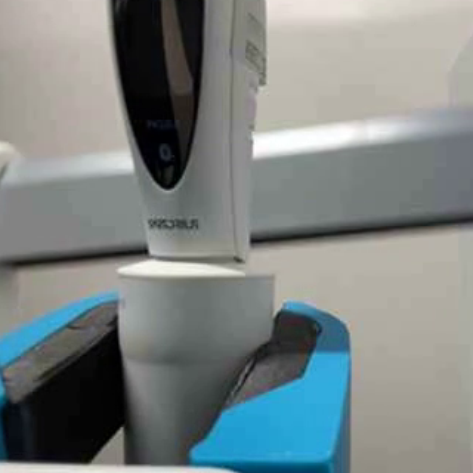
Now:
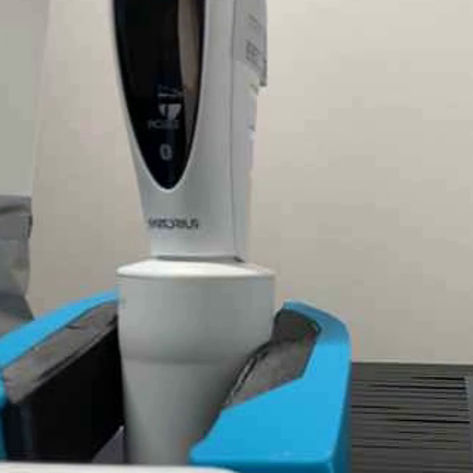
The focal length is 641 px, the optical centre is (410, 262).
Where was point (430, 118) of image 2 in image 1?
[415, 257]
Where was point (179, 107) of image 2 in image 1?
moved
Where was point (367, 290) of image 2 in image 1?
[367, 429]
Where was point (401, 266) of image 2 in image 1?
[398, 402]
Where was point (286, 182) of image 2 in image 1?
hidden
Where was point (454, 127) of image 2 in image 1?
[438, 264]
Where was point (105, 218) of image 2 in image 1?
hidden
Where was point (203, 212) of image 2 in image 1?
moved
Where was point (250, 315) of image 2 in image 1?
moved
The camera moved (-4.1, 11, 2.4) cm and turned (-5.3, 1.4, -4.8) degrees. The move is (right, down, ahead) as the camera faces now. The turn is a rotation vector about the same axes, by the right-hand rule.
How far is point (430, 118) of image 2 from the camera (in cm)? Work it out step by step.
In image 1: (415, 257)
Lens distortion: small
With the camera's turn undone = (415, 257) rotated by (5.3, -1.4, 4.8) degrees = (402, 197)
Shift in y = 197 - 118 = 79 px
Pixels from centre = 197 - 262 = -65 px
Depth = (focal length × move down - pixels from centre × move ahead) / shift = (641 × 11 - (-65) × 2.4) / 79 = (7051 - (-156)) / 79 = 7207 / 79 = 91.2 cm
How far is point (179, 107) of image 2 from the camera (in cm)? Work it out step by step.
In image 1: it moved, so can't triangulate
Depth by eye ≈ 10.9 cm
